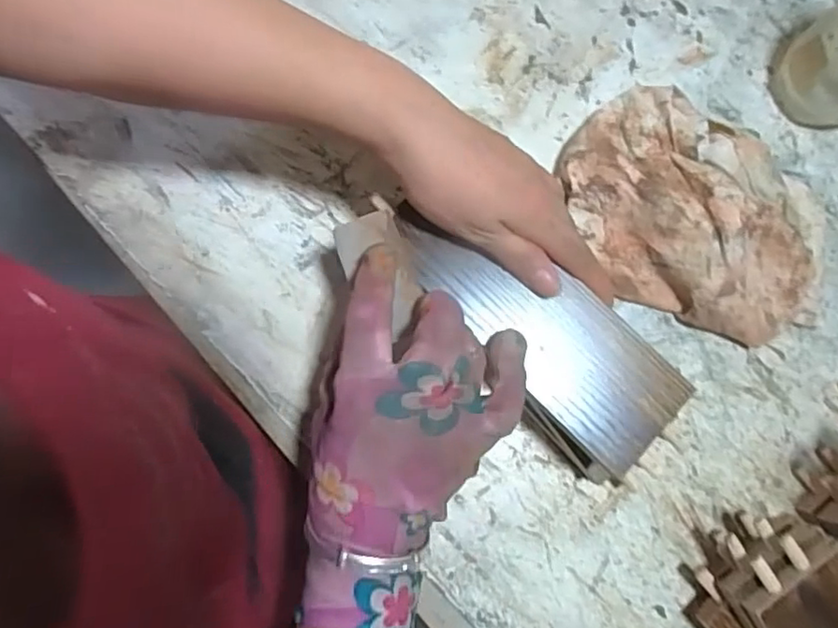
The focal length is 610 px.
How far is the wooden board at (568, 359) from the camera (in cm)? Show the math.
Edge pixels: (399, 204), (646, 451)
True size ≈ 19.0 cm
Apparent size = √((646 − 399)² + (451 − 204)²) = 349 px
Distance = focal length × true size ÷ apparent size = 610 × 19.0 ÷ 349 = 33.2 cm
